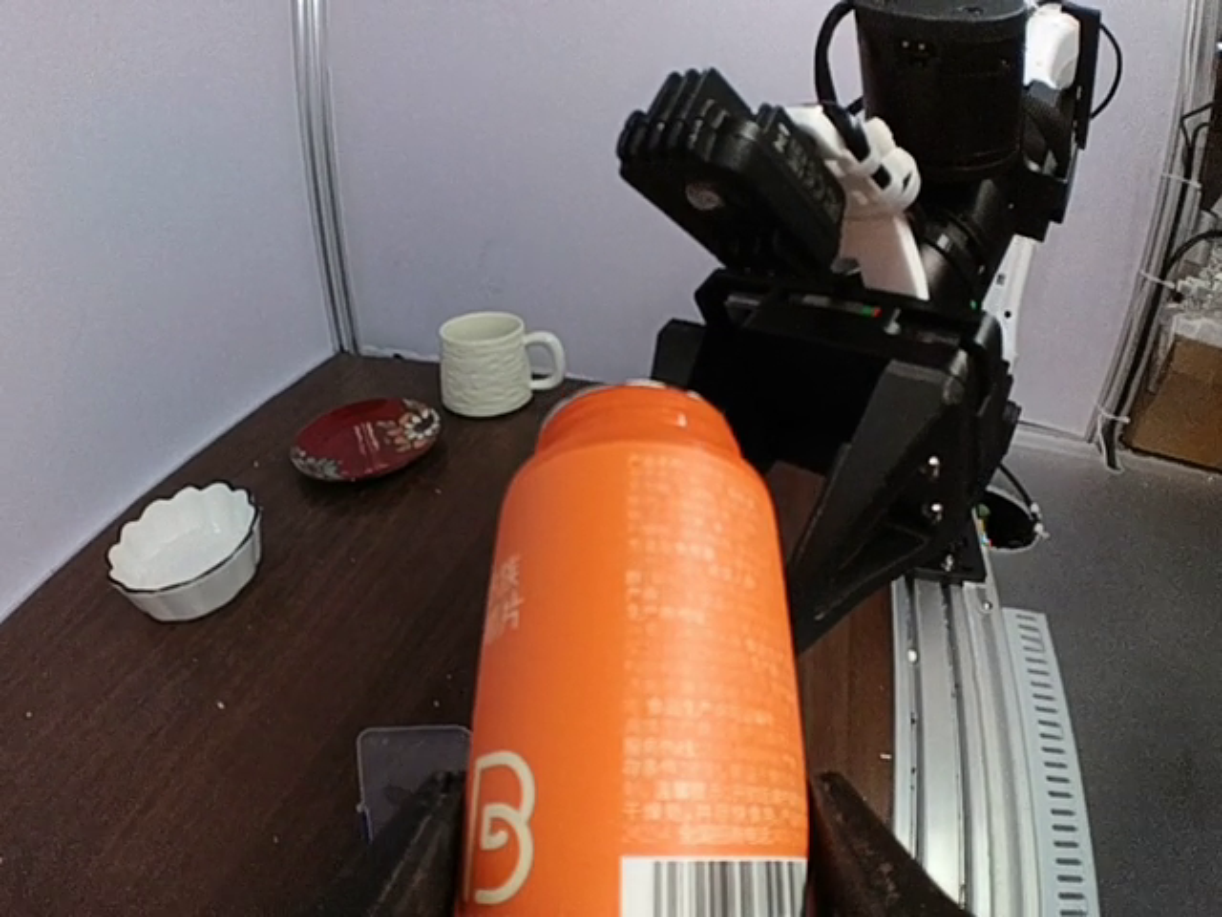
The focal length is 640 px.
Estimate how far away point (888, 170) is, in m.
0.132
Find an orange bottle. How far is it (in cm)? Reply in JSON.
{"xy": [638, 778], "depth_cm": 7.0}
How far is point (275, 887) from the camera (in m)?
0.254
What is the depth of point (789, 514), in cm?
52.9
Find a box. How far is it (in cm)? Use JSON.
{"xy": [1177, 411], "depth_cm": 57.1}
